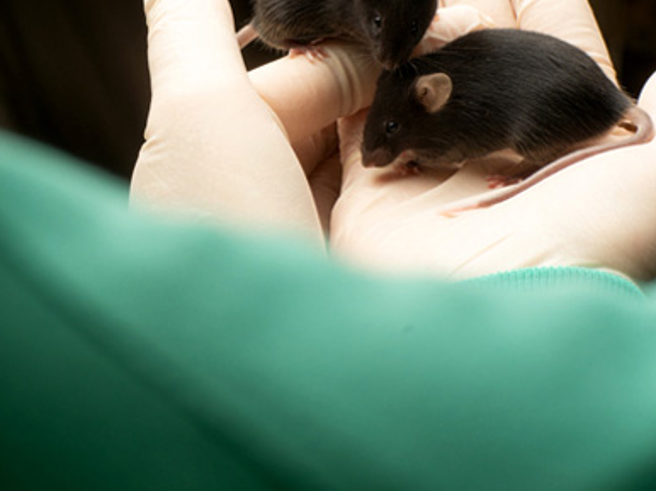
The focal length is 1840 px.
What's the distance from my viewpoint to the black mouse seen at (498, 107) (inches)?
20.2 in
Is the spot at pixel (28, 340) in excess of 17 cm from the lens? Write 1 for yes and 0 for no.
1
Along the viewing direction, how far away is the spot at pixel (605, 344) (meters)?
0.322 m
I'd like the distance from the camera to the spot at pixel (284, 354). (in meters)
0.307 m
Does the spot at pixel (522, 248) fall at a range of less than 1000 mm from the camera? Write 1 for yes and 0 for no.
1
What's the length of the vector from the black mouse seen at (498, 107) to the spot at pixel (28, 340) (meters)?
0.247 m
